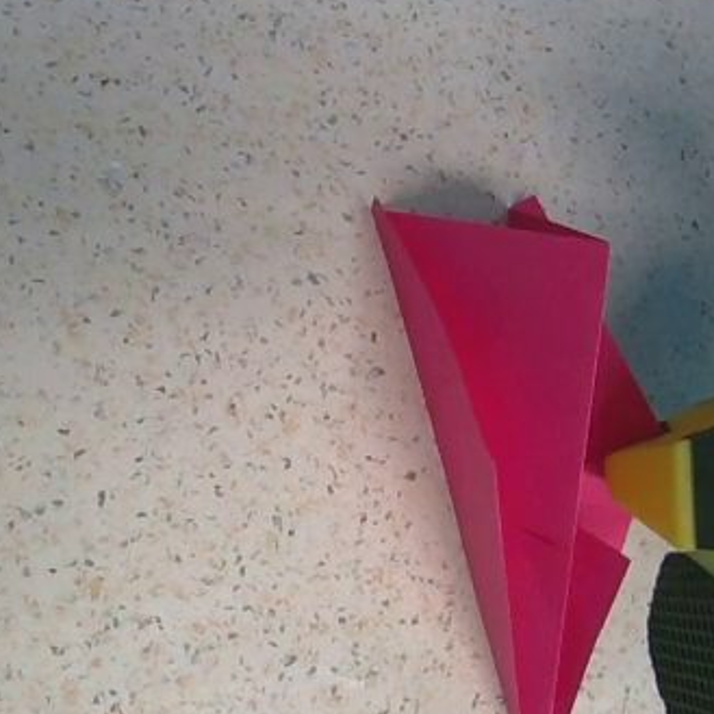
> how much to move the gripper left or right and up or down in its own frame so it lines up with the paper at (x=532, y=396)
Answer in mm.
66 right, 74 down
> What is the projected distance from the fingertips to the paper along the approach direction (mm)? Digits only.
145
